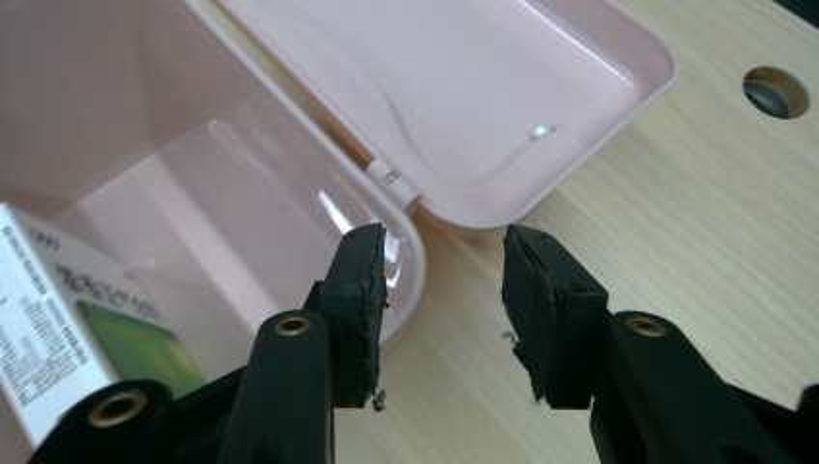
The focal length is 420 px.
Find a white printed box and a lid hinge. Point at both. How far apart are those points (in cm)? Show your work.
White printed box: pixel (85, 339), depth: about 15.2 cm
Lid hinge: pixel (383, 173), depth: about 13.8 cm
Difference in the image plane: about 12.4 cm
Depth difference = 15.2 - 13.8 = 1.4 cm
Straight-line distance = sqrt(difference in the image plane^2 + depth difference^2) = sqrt(12.4^2 + 1.4^2) = 12.5 cm
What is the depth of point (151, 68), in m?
0.235
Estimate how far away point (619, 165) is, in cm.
29.3
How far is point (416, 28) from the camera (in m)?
0.221
